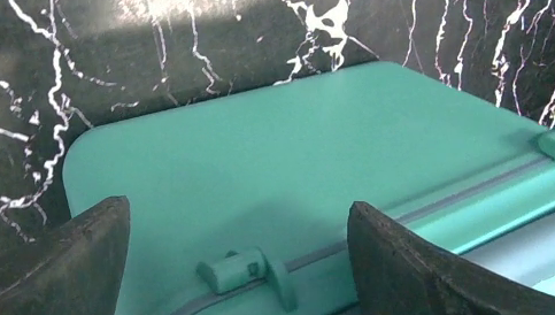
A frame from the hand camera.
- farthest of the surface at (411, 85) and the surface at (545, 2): surface at (545, 2)
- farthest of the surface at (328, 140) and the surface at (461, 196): surface at (328, 140)
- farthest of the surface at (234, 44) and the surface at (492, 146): surface at (234, 44)
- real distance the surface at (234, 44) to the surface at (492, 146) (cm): 12.7
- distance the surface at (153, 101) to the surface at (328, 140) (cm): 8.8
